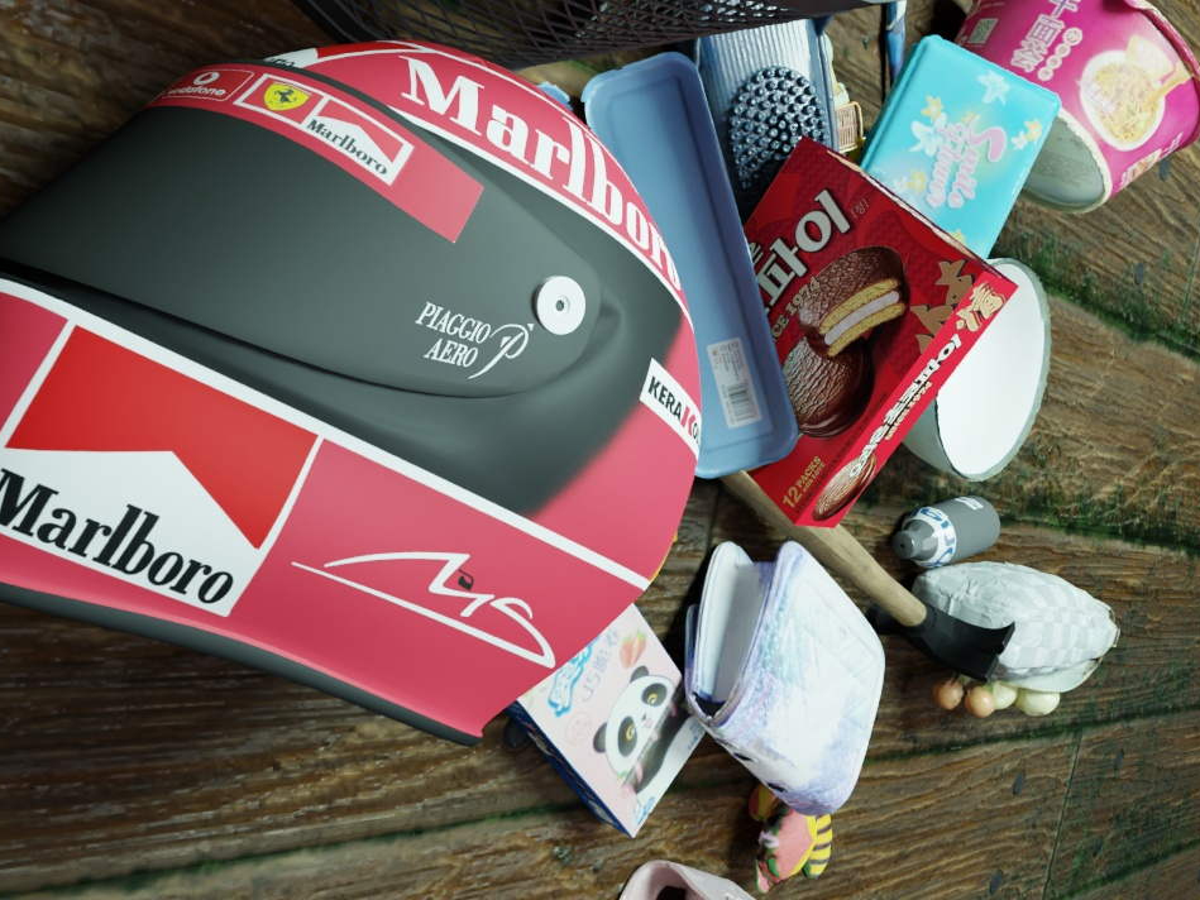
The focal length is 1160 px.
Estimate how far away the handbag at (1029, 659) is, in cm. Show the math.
Edges: (923, 602), (1104, 603)
True size: about 14.2 cm
Size in pixels = sqrt((1104 - 923)^2 + (603 - 602)^2) = 181 px
Distance = focal length * true size / size in pixels = 1160 * 14.2 / 181 = 91.0 cm
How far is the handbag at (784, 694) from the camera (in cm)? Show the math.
Edges: (791, 540), (793, 809)
True size: about 16.9 cm
Size in pixels = sqrt((793 - 791)^2 + (809 - 540)^2) = 269 px
Distance = focal length * true size / size in pixels = 1160 * 16.9 / 269 = 72.9 cm
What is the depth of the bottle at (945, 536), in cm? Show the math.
Edges: (891, 549), (998, 514)
True size: about 8.4 cm
Size in pixels = sqrt((998 - 891)^2 + (549 - 514)^2) = 113 px
Distance = focal length * true size / size in pixels = 1160 * 8.4 / 113 = 86.2 cm
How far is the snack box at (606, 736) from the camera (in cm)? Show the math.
Edges: (520, 696), (638, 833)
True size: about 10.2 cm
Size in pixels = sqrt((638 - 520)^2 + (833 - 696)^2) = 181 px
Distance = focal length * true size / size in pixels = 1160 * 10.2 / 181 = 65.4 cm
